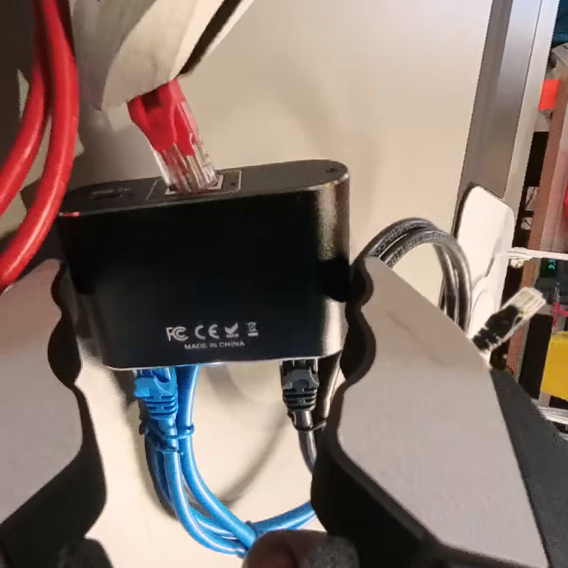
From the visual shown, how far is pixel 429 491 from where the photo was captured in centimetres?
7.0

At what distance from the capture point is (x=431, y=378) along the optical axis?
90 millimetres

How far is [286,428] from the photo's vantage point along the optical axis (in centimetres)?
25.2

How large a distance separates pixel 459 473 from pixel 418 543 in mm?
14

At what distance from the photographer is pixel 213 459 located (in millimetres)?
207

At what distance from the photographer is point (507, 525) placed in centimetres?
6.8

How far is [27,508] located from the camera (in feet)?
0.197

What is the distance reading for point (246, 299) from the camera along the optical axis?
12.7cm

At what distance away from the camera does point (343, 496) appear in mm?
72

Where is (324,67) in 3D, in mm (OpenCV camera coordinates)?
(16, -100, 231)

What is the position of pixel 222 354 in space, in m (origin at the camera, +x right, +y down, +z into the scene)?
(-0.018, 0.020, 0.133)

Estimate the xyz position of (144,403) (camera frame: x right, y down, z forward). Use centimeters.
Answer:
(-5.0, 4.1, 16.1)

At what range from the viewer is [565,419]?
470mm
